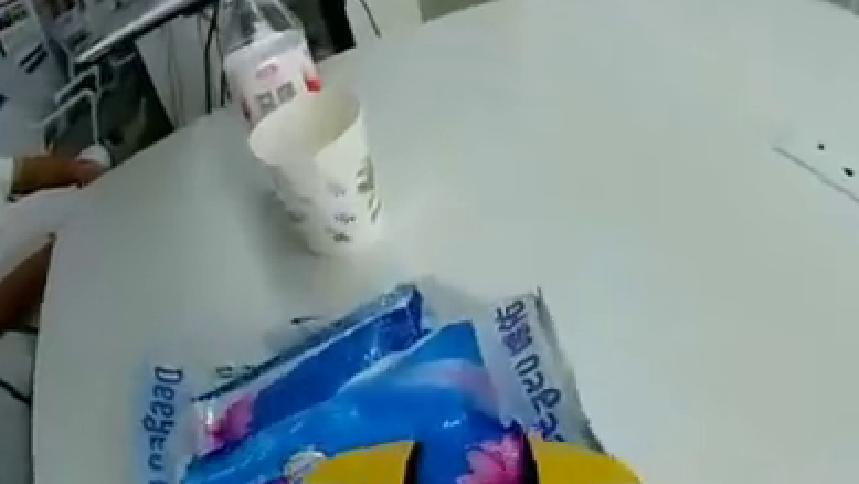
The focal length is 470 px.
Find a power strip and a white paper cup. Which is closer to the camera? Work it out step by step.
Power strip: pixel (820, 153), depth ≈ 28.7 cm
White paper cup: pixel (330, 224), depth ≈ 25.4 cm
Compare the depths: 25.4 < 28.7
Answer: white paper cup
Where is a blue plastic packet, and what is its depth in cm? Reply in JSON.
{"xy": [431, 396], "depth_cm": 17.0}
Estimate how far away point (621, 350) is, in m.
0.207
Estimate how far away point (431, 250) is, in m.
0.272
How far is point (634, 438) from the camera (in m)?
0.175
